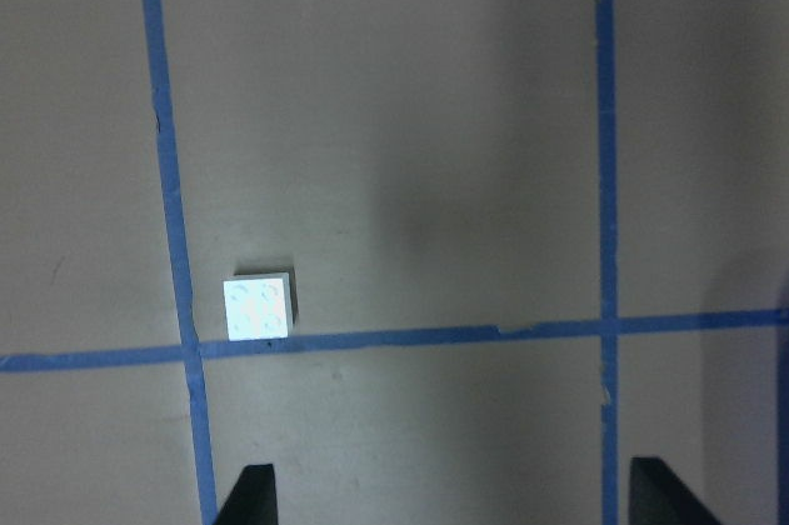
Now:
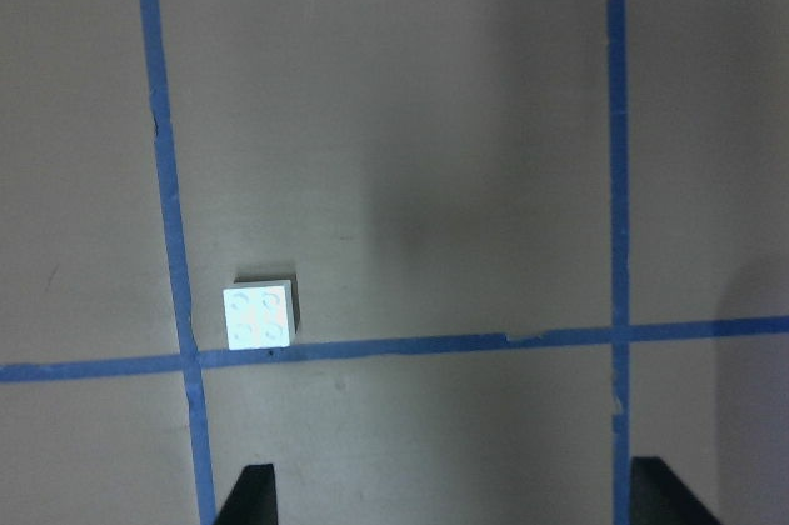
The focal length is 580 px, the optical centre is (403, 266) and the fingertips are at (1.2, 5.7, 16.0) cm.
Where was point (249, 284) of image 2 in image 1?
[248, 276]
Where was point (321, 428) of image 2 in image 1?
[319, 417]
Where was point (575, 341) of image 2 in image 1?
[565, 333]
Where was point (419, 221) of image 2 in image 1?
[416, 216]
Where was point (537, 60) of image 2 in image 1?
[527, 63]
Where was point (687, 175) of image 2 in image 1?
[670, 173]
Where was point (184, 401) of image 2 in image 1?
[185, 391]
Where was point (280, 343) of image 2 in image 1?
[279, 333]
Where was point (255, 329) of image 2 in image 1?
[254, 320]
